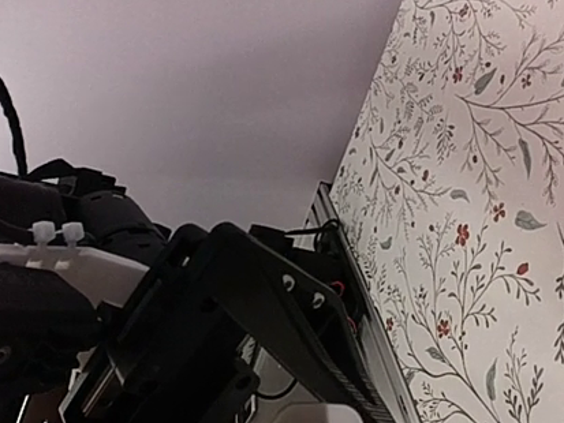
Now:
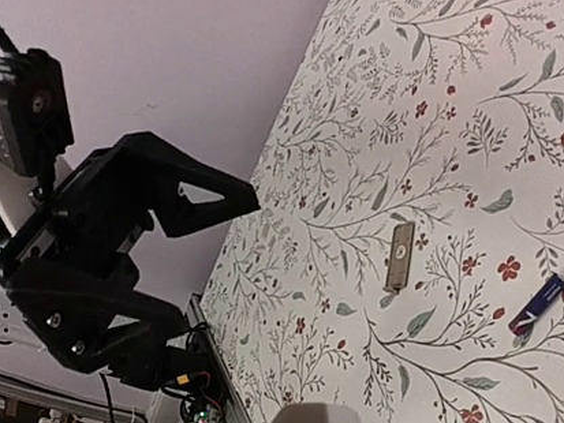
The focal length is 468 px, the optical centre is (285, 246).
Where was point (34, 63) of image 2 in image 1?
moved
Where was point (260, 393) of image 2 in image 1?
[406, 315]
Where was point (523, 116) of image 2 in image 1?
out of view
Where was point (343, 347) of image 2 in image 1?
[525, 273]
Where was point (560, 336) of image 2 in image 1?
out of view
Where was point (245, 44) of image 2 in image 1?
out of view
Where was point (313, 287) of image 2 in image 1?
[480, 185]
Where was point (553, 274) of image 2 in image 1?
out of view
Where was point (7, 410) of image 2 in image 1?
hidden
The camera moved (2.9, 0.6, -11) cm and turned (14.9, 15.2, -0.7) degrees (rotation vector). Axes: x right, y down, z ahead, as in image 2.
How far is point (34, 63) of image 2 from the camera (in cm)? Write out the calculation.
In image 1: it moved, so can't triangulate
Estimated depth ≈ 17.1 cm
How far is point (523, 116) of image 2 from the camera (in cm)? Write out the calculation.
In image 1: out of view, so can't triangulate
Estimated depth ≈ 29.5 cm
